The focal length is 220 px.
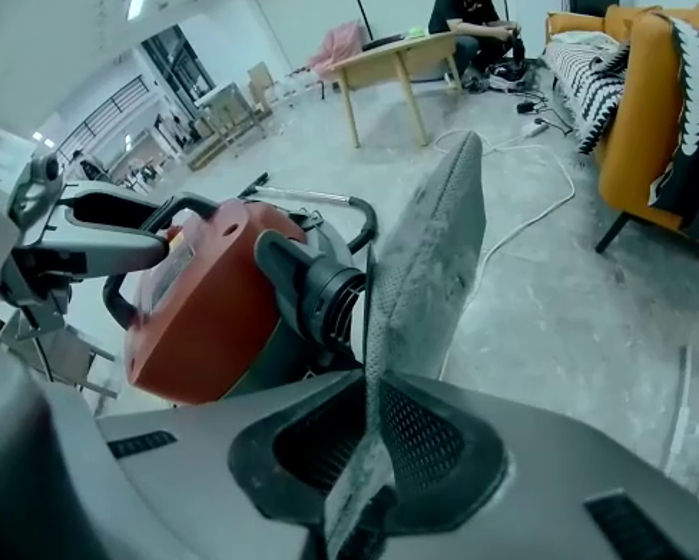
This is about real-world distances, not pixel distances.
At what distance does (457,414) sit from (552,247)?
635mm

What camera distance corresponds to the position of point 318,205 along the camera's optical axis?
3.018 ft

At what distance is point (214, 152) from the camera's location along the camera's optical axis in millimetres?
3072

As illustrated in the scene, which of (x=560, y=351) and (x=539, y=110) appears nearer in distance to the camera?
(x=560, y=351)

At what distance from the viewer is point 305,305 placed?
133 millimetres

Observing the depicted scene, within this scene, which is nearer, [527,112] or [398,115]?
[527,112]

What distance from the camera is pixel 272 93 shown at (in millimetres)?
3101

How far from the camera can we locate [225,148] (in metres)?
3.178

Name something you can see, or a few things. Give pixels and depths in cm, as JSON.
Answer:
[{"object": "black inlet port", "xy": [320, 295], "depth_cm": 12.9}]

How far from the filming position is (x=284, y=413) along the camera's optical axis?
0.220ft

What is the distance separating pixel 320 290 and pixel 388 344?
0.168ft

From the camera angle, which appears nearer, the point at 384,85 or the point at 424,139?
the point at 424,139

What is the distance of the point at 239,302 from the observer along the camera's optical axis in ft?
0.452

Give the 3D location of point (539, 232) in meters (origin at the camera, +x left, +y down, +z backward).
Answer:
(-0.523, -0.128, -0.466)

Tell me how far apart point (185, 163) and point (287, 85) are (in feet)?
7.811

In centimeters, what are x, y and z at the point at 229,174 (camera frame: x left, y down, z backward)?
(123.5, -105.9, -195.1)

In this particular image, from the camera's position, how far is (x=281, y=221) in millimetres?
200

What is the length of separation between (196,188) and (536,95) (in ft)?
11.402
